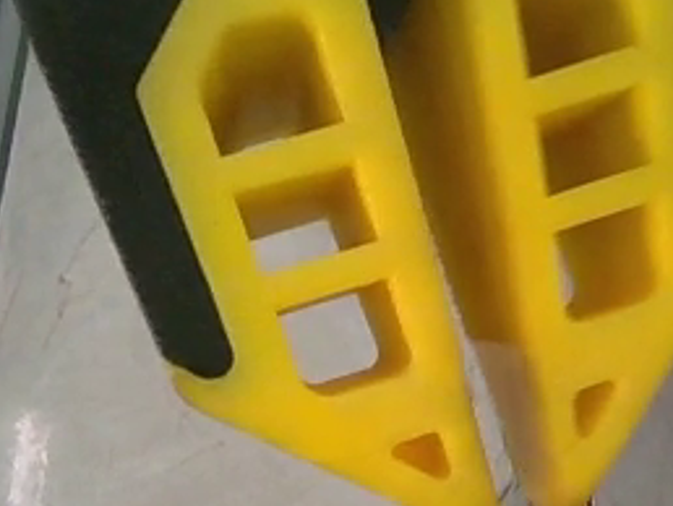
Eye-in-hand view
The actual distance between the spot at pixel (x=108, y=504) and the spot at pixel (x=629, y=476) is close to 151mm.
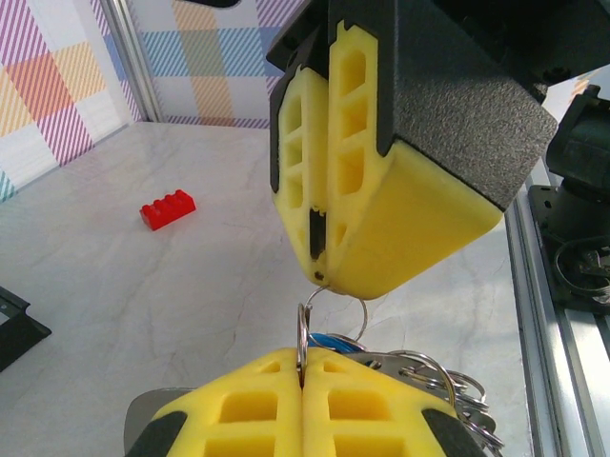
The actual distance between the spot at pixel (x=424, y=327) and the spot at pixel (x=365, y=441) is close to 291mm.
